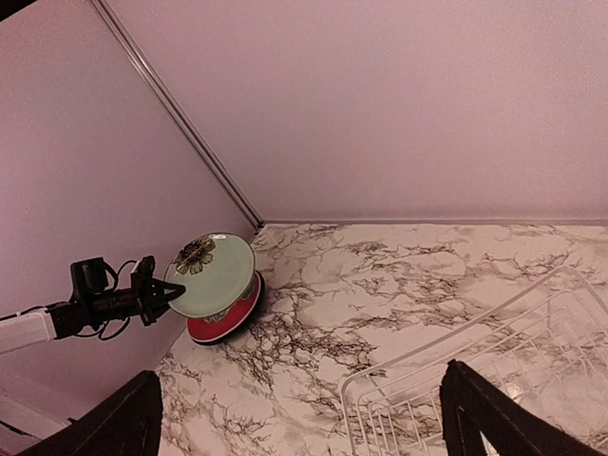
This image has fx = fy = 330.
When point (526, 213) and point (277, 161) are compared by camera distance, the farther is point (277, 161).
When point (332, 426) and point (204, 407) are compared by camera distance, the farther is point (204, 407).
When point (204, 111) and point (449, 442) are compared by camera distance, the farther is point (204, 111).
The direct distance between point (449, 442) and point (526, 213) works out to fifty-six centimetres.
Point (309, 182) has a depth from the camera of seventy-eight centimetres.
